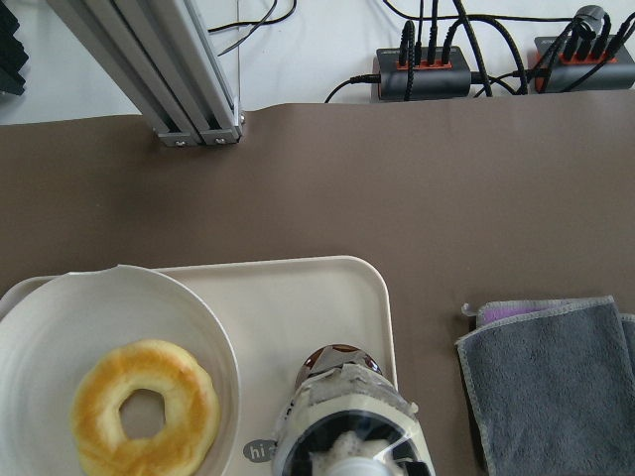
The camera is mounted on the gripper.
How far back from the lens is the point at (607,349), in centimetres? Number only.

34.5

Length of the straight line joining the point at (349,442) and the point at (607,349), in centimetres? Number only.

28.0

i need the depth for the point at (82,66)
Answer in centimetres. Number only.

52.5

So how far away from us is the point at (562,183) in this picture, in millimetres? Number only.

380

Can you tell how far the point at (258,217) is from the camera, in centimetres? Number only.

37.8

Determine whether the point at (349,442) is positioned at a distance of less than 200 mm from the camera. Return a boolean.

True

